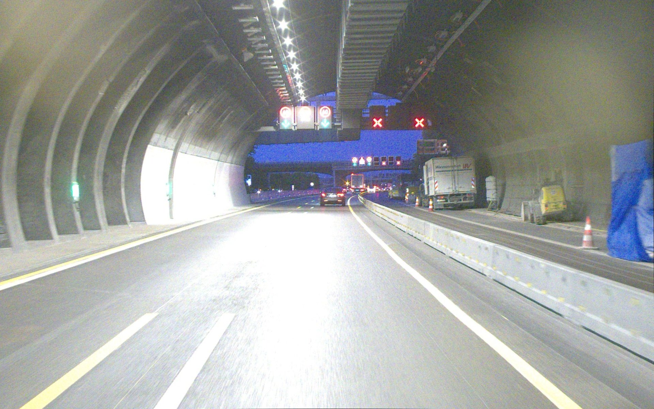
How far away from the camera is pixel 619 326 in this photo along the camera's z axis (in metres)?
11.1

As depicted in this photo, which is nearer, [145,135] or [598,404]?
[598,404]

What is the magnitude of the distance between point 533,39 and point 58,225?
1932 cm

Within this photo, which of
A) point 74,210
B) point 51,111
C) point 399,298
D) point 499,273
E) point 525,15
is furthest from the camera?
point 525,15

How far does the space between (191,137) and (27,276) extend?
32.5 meters

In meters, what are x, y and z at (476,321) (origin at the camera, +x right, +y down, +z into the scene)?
(1.71, 1.36, 13.22)

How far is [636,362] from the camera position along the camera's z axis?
10124 millimetres

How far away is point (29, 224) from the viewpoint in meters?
25.7

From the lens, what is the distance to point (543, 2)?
34.9 meters

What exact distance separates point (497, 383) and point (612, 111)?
32.2m

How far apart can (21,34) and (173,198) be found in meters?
27.4

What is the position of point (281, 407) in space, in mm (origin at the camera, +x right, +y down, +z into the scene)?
(-299, 1415, 8014)

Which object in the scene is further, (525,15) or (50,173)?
(525,15)

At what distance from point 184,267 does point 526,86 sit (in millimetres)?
30425

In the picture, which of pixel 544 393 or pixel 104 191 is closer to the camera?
pixel 544 393

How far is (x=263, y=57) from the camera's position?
4646cm

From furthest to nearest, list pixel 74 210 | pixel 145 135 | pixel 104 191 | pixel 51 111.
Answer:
pixel 145 135
pixel 104 191
pixel 74 210
pixel 51 111

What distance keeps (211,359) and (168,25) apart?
22651 millimetres

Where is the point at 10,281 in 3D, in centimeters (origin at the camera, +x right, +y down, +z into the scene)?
(-478, 122, 1776)

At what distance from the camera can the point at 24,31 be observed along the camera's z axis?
21.6 m

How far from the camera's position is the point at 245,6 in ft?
115

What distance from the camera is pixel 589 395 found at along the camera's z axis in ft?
27.9

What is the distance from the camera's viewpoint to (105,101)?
104 feet
